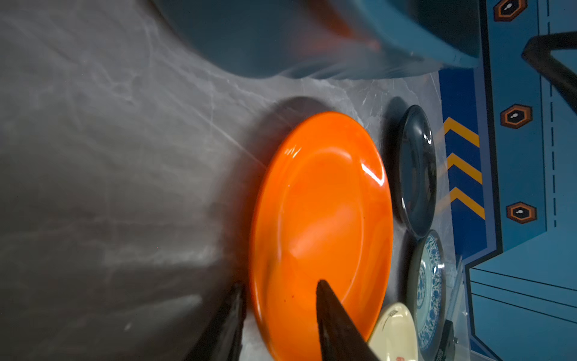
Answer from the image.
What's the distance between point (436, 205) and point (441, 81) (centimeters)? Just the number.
30.0
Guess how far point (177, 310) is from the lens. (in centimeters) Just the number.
8.2
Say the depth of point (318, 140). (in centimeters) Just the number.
12.6
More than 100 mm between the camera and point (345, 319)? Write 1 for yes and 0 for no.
0
